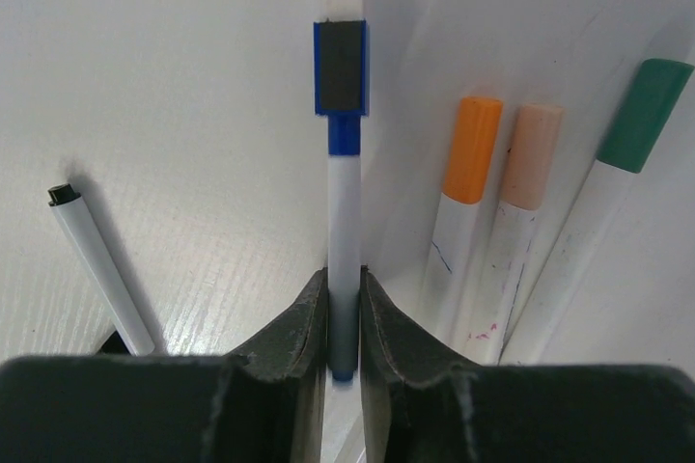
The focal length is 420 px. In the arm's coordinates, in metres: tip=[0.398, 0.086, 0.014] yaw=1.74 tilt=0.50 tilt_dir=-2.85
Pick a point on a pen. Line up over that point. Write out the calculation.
Pen: at (661, 77)
Going straight down, the gripper lands at: (343, 278)
Error right in the picture ≈ 0.087 m
Error up in the picture ≈ 0.069 m
Picture right, in the arm's axes = (cos(yaw), sin(yaw)) = (cos(1.74), sin(1.74)) = (-0.168, 0.986)
Picture up, in the arm's axes = (-sin(yaw), cos(yaw)) = (-0.986, -0.168)
Move = error right × picture right + error up × picture up = 0.087 × (-0.168, 0.986) + 0.069 × (-0.986, -0.168) = (-0.083, 0.074) m
Target = tip + move = (0.398, 0.086) + (-0.083, 0.074) = (0.315, 0.160) m
Distance to move = √((-0.083)² + 0.074²) = 0.111 m
Lined up before the move (within 0.02 m)? 0.111 ≥ 0.02, so no
